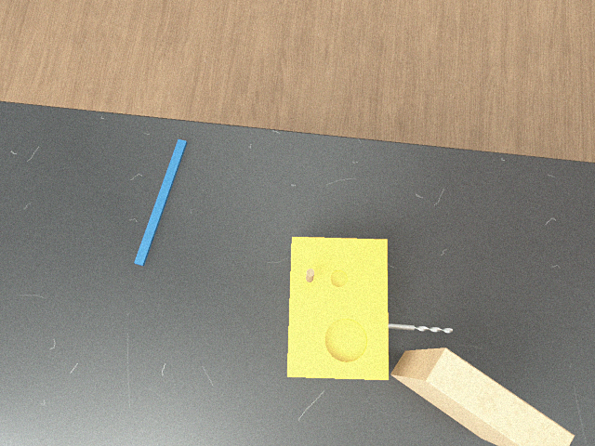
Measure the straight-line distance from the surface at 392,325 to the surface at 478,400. ~147 mm.
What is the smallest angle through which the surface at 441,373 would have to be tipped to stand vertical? ~90°.
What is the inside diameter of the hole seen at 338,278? ~14 mm.
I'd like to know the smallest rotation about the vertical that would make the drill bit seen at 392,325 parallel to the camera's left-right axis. ~4°.
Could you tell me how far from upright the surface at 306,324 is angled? ~90°.
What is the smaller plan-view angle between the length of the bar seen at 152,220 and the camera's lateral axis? ~74°.
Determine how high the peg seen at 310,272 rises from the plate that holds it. ~32 mm.
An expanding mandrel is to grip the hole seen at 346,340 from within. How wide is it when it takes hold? ~33 mm.
